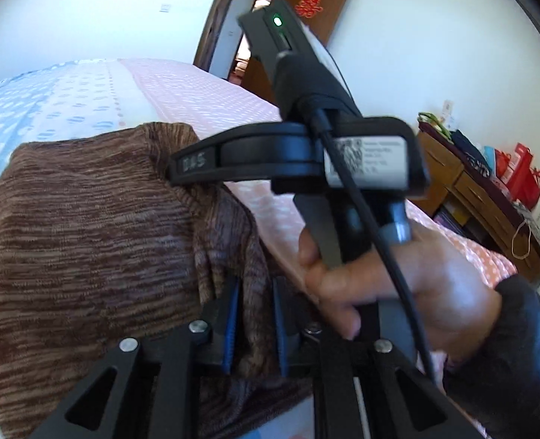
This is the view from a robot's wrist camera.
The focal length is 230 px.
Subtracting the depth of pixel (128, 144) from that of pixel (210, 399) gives -0.09 meters.
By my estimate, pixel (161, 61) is 0.79 meters from the camera.
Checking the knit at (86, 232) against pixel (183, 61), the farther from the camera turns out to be pixel (183, 61).
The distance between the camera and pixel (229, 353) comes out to 0.07 meters.
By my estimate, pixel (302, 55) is 0.08 meters from the camera.
